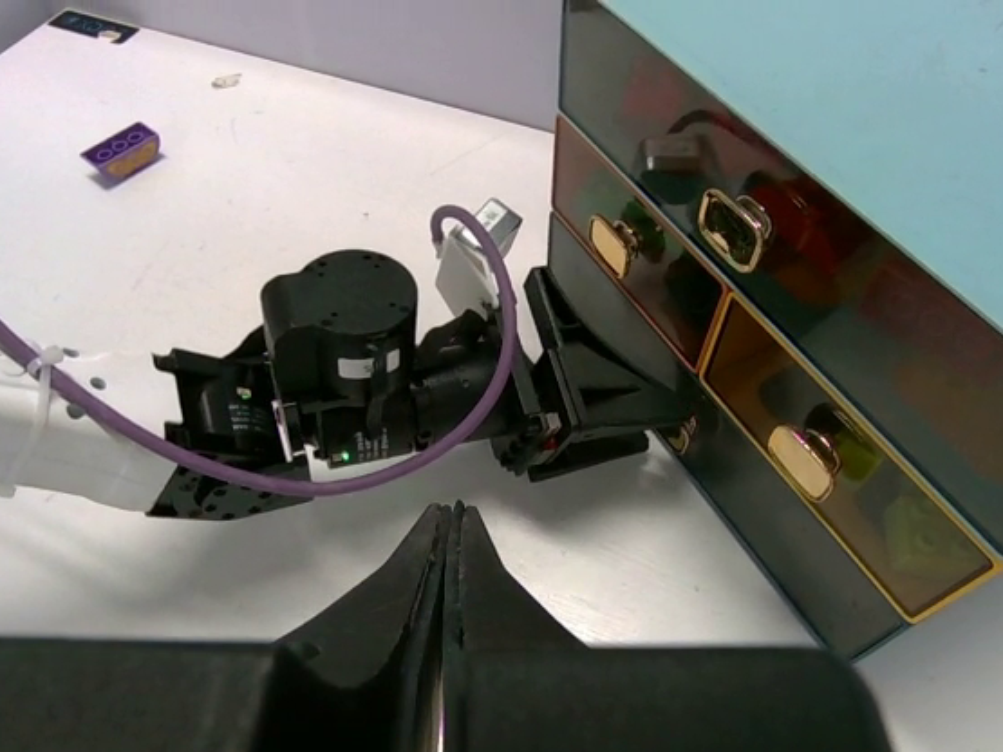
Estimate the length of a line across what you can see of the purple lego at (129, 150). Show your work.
Actual size ≈ 6.1 cm
Endpoints: (97, 169), (157, 135)
Apparent size = √((157 - 97)² + (169 - 135)²) = 69 px
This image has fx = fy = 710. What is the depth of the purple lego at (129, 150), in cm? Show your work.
Depth = focal length × actual size / apparent size = 710 × 6.1 / 69 = 62.8 cm
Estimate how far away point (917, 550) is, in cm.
29.9
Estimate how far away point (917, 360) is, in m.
0.259
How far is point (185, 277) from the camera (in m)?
0.575
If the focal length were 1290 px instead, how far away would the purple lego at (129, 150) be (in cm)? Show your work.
Depth = focal length × actual size / apparent size = 1290 × 6.1 / 69 = 114.0 cm
